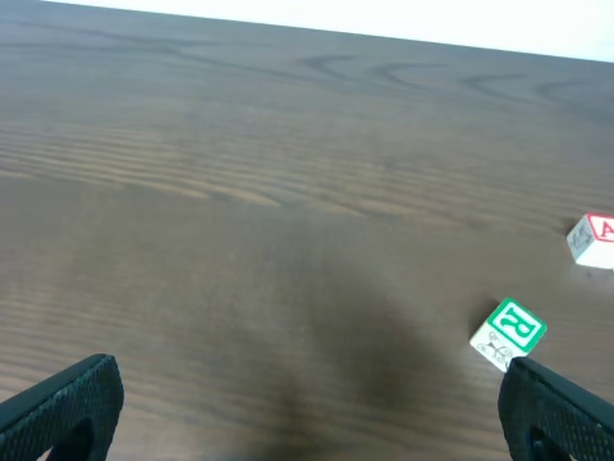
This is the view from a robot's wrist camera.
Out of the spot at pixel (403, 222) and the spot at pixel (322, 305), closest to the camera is the spot at pixel (322, 305).
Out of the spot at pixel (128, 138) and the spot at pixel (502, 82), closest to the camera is the spot at pixel (128, 138).
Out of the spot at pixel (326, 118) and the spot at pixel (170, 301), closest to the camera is the spot at pixel (170, 301).
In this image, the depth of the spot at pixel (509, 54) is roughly five hundred sixty-nine millimetres.
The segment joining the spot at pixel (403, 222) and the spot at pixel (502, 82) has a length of two hundred ninety-two millimetres.
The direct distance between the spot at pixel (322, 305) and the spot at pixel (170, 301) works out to one hundred seven millimetres.
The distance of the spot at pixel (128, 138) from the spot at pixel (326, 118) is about two hundred two millimetres.
